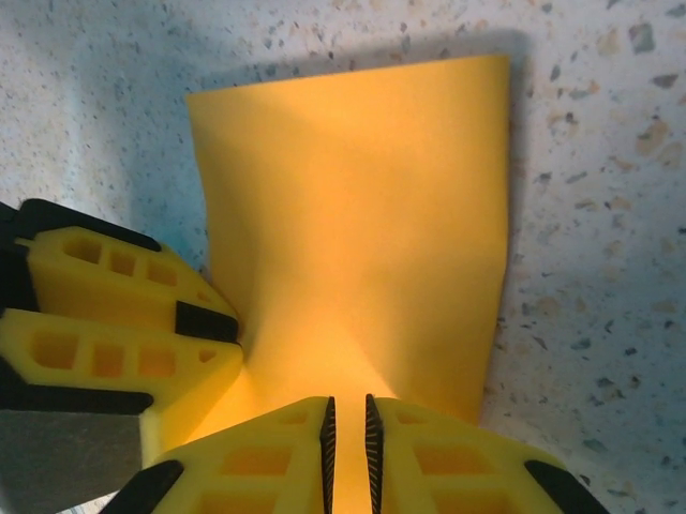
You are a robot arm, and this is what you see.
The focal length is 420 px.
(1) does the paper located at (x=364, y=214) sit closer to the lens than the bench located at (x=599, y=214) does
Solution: no
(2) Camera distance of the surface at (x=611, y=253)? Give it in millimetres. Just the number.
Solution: 74
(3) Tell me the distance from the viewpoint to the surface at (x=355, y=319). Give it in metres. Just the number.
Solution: 0.109
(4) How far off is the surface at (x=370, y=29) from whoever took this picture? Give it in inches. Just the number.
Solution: 3.7
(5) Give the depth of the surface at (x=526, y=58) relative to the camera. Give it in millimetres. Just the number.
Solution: 76
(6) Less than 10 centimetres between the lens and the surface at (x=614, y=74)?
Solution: yes
